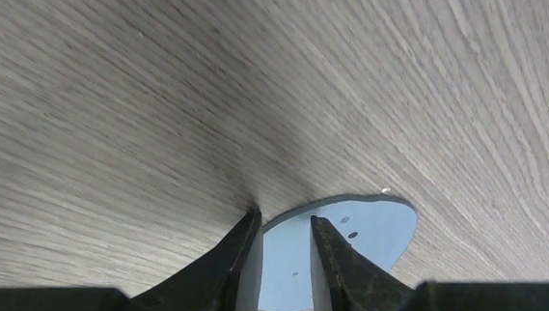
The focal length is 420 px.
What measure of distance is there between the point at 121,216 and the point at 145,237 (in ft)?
0.043

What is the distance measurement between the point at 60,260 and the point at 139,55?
3.03 inches

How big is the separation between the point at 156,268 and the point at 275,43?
0.094 metres

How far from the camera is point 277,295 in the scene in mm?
192

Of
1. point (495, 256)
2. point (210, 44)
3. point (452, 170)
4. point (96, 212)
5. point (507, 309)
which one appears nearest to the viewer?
point (507, 309)

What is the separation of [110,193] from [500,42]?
125 mm

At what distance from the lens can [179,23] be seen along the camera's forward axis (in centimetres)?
9.2

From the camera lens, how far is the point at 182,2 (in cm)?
9.0

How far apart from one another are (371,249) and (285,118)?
97mm

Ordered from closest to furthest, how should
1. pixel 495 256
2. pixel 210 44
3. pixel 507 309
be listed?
pixel 507 309, pixel 210 44, pixel 495 256

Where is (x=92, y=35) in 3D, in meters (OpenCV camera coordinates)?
(-0.038, -0.025, 0.089)

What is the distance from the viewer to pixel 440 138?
15.0cm

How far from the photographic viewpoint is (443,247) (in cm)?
21.8

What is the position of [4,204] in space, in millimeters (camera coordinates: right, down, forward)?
(-71, 13, 111)

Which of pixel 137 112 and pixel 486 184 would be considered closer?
pixel 137 112

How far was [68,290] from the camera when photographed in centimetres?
3.4

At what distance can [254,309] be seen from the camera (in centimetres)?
12.1

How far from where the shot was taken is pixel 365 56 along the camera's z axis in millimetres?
114

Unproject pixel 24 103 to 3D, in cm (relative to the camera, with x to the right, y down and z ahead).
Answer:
(-5.5, -1.1, 9.4)

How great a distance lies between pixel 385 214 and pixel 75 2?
0.443ft

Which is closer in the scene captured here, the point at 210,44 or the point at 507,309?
the point at 507,309

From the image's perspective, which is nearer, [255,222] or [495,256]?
[255,222]

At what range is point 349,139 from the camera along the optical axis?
13.5cm
